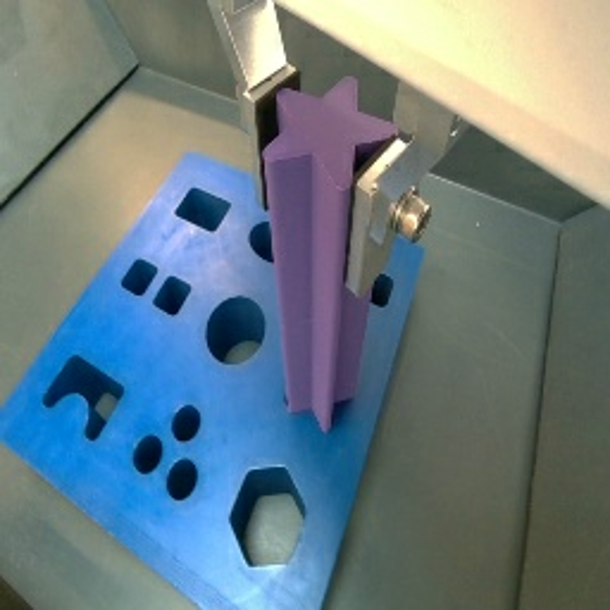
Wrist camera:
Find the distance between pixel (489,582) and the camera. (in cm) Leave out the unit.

23.7

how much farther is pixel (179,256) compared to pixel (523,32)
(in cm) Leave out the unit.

23.7

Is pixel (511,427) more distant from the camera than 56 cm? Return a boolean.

false

